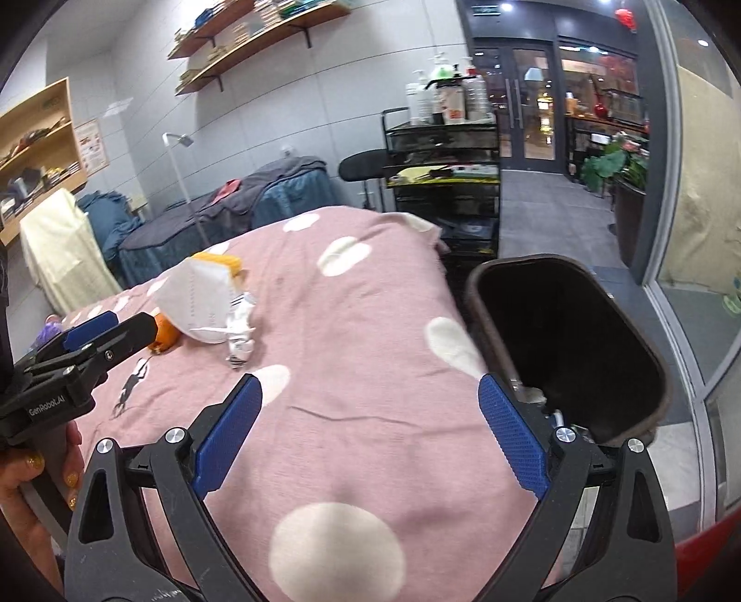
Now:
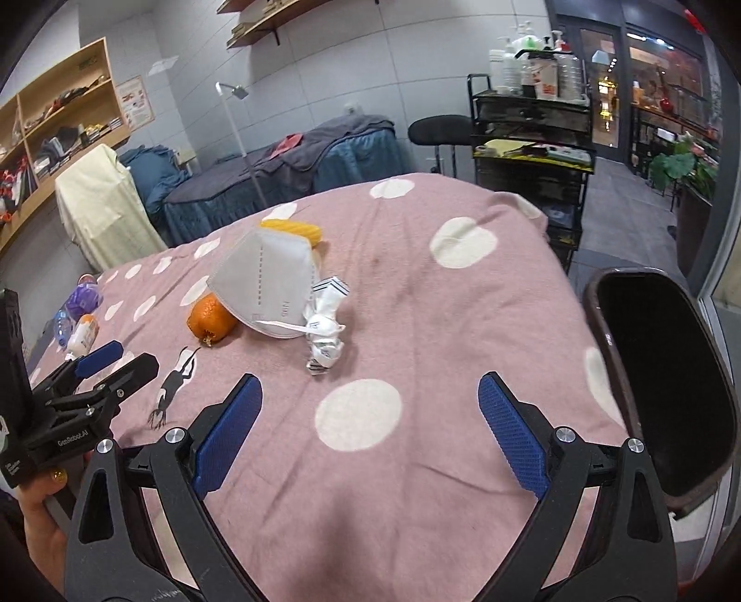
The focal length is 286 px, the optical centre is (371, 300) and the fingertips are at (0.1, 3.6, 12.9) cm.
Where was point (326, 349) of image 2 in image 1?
[239, 343]
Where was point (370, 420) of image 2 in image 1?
[268, 391]
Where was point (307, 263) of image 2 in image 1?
[227, 284]
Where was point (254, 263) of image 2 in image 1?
[186, 284]
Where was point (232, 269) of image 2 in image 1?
[171, 290]
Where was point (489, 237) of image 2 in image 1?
[365, 249]
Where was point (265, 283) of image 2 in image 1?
[196, 299]
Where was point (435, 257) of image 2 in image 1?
[321, 269]
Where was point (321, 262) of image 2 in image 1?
[241, 285]
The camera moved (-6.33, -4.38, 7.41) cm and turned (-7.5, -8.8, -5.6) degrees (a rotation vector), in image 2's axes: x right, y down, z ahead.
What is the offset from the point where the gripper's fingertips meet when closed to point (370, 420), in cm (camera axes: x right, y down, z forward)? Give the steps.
Match in image 1: (268, 391)
Lens distortion: small
With the camera's turn undone = (268, 391) rotated by (7.5, 8.8, 5.6) degrees = (312, 341)
Shift in y = 341 - 420 = -79 px
Pixels from centre = 341 - 300 = 41 px
Depth = (focal length * move down - pixels from centre * move ahead) / shift = (286 * (-4.38) - 41 * 7.41) / (-79) = (-1252.68 - 303.81) / (-79) = -1556.49 / (-79) = 19.7 cm
Right of the camera ≈ 0.0 cm
Down from the camera ≈ 8.8 cm
Offset = (right, down, depth) - fingertips = (0.0, 8.8, 19.7) - (0.1, 3.6, 12.9) = (-0.1, 5.2, 6.8) cm
Would closing now pinch that exact spot? no
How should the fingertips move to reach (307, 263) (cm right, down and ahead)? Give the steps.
Match in image 1: (227, 284)
Lens distortion: too large to triangulate
Depth ≈ 26.8 cm
Right of the camera = (x - centre x) * depth / focal length = (307 - 371) * 26.8 / 286 = -6.0 cm
Down from the camera = (y - centre y) * depth / focal length = (263 - 300) * 26.8 / 286 = -3.5 cm
Offset = (right, down, depth) - fingertips = (-6.0, -3.5, 26.8) - (0.1, 3.6, 12.9) = (-6.1, -7.1, 13.9) cm
Would closing now pinch that exact spot? no
